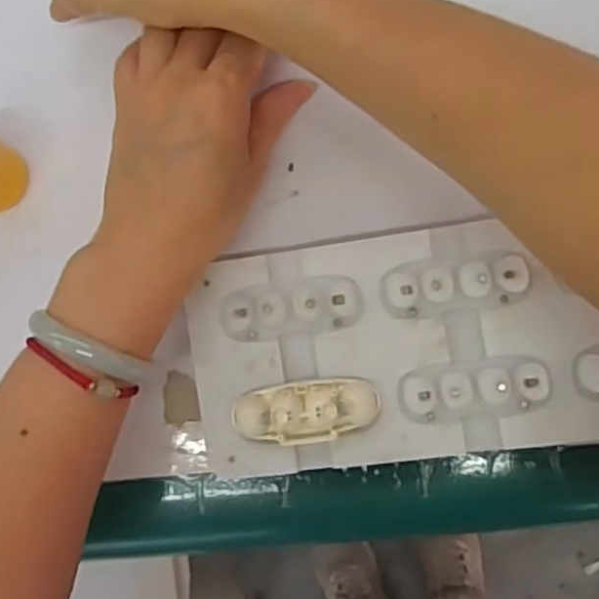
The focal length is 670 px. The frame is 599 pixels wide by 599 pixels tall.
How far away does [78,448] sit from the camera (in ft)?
0.818

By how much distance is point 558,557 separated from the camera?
114.4 centimetres

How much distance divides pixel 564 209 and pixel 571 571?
1091mm

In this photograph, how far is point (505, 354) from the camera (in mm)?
306

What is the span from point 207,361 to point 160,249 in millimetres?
72

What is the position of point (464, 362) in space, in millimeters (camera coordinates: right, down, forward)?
(70, 25, 306)

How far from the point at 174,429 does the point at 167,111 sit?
0.512ft

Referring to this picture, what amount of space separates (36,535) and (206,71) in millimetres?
191

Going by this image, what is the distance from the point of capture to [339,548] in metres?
1.091

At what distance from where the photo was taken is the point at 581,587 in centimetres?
113.5

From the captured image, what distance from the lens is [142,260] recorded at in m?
0.257

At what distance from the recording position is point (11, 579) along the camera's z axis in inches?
9.32

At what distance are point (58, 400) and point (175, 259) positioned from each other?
70 millimetres

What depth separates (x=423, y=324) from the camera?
0.306 meters

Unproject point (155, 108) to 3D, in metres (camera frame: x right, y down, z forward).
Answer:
(-0.062, -0.082, 0.269)

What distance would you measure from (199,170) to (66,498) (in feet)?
0.446

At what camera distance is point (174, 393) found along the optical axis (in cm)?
33.1

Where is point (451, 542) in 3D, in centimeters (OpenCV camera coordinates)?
(22.0, 36.1, 107.9)
